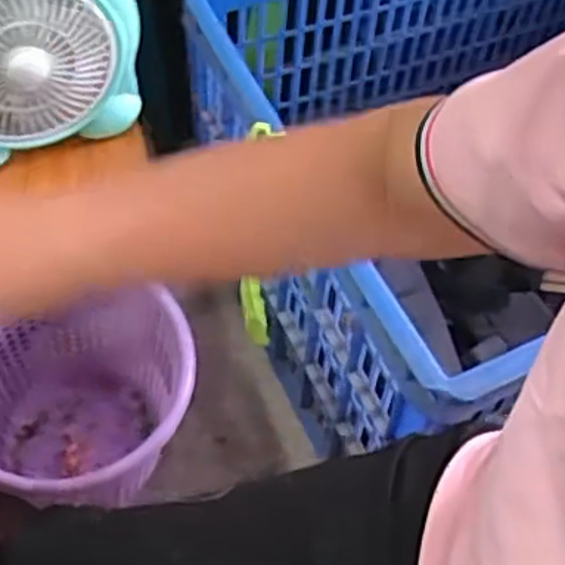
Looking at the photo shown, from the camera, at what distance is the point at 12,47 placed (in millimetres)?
808

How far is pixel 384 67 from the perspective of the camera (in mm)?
1276

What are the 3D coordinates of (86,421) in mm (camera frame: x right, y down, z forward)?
(-266, 184, 1209)

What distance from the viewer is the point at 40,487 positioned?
907mm

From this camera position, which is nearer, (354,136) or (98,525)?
(354,136)

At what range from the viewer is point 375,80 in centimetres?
128.6

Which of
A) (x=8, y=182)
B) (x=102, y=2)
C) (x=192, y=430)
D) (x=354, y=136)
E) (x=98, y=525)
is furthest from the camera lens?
(x=192, y=430)

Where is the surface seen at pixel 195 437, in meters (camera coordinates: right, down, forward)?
(-0.120, 0.210, 1.229)

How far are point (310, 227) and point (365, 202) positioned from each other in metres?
0.029

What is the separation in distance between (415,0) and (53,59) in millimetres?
584

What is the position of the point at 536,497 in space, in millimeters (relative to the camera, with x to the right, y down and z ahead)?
(93, 78, 327)

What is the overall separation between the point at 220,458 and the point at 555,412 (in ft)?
3.019

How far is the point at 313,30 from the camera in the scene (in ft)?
3.767

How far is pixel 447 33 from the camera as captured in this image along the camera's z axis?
4.192ft

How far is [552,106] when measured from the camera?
315 millimetres

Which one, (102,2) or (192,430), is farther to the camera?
(192,430)

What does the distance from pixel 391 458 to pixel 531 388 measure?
254mm

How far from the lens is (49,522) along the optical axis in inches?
23.36

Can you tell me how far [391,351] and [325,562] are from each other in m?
0.304

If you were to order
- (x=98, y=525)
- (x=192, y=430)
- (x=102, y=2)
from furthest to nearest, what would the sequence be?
(x=192, y=430), (x=102, y=2), (x=98, y=525)

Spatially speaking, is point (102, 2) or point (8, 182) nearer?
point (102, 2)

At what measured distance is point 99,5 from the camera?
82.3cm

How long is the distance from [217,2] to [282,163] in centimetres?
70.9
